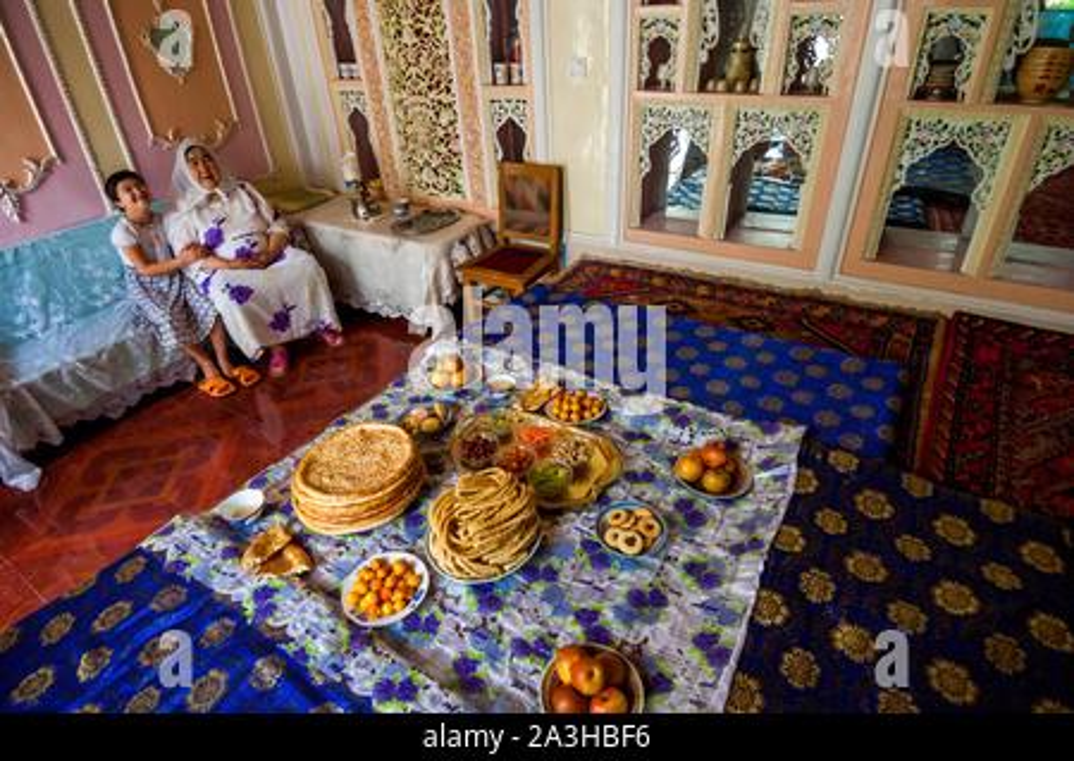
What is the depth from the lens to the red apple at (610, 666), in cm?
107.5
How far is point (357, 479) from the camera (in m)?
1.42
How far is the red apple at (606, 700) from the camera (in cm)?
102.1
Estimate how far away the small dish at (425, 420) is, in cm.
170.6
